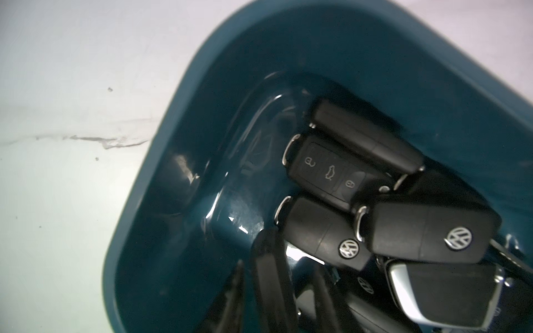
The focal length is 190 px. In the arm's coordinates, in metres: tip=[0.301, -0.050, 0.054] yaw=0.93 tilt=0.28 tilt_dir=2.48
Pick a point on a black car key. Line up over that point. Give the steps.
Black car key: pixel (326, 170)
Spot straight below the gripper: (275, 232)
Error right in the picture ≈ 0.028 m
Error up in the picture ≈ 0.046 m
Picture right, in the arm's axes = (cos(yaw), sin(yaw)) = (cos(0.93), sin(0.93)) = (0.598, 0.802)
Picture up, in the arm's axes = (-sin(yaw), cos(yaw)) = (-0.802, 0.598)
Move = error right × picture right + error up × picture up = 0.028 × (0.598, 0.802) + 0.046 × (-0.802, 0.598) = (-0.020, 0.050) m
Goal = tip + move = (0.301, -0.050) + (-0.020, 0.050) = (0.281, 0.000) m
Distance to move = √((-0.020)² + 0.050²) = 0.054 m
Lined up to begin with (within 0.02 m)? 0.054 ≥ 0.02, so no
